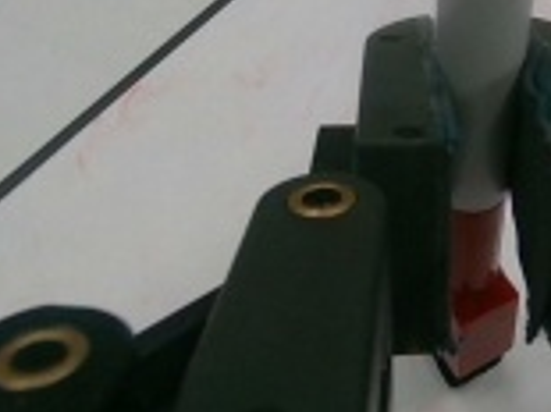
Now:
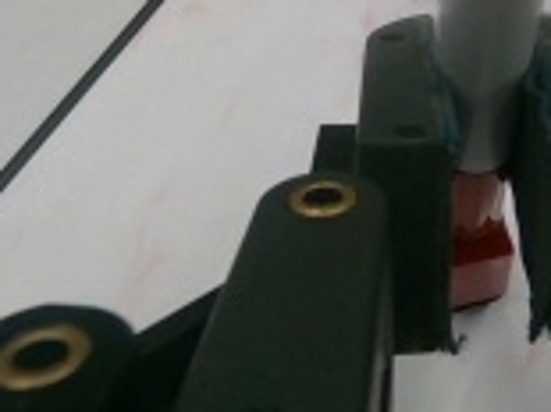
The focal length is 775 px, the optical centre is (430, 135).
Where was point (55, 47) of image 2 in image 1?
out of view
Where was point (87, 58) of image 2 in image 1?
out of view
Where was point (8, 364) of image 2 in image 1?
on the gripper
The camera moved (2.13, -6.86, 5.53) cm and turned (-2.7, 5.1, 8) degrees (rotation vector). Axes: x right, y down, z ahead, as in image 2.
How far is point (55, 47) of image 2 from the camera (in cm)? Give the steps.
In image 1: out of view, so can't triangulate
Estimated depth ~ 17.9 cm
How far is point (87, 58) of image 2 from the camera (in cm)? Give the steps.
In image 1: out of view, so can't triangulate
Estimated depth ~ 17.6 cm
